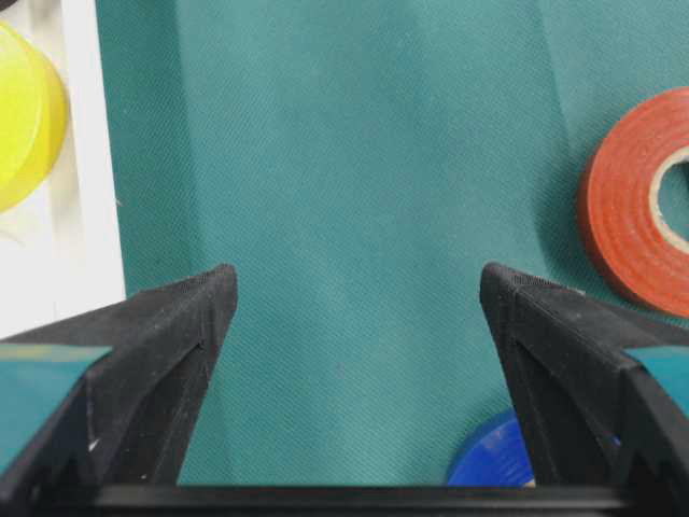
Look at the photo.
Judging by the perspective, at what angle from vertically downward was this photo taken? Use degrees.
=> about 7°
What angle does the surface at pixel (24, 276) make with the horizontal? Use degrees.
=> about 57°
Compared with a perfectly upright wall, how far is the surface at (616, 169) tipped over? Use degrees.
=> about 89°
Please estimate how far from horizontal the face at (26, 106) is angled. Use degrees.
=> about 13°
